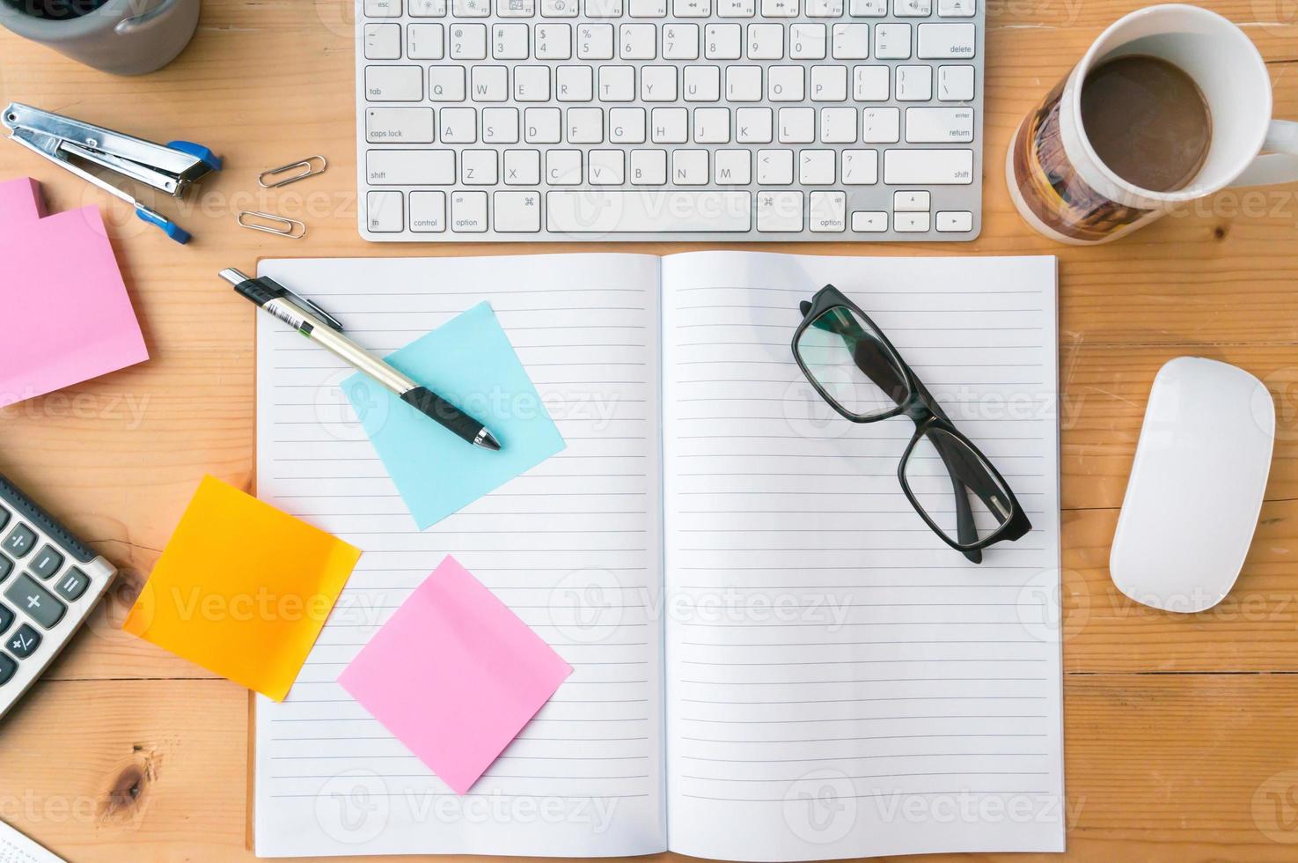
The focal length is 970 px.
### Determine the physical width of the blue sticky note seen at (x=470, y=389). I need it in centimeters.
about 9.0 centimeters

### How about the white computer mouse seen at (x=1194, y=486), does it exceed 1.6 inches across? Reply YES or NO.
YES

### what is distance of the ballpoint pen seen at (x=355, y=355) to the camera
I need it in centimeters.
about 42.9 centimeters

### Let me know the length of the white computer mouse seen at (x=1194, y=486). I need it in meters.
about 0.109 meters

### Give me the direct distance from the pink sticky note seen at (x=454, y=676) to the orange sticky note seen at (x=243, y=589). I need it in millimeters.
about 102 millimeters

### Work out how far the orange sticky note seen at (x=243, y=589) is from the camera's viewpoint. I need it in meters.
about 0.434 meters

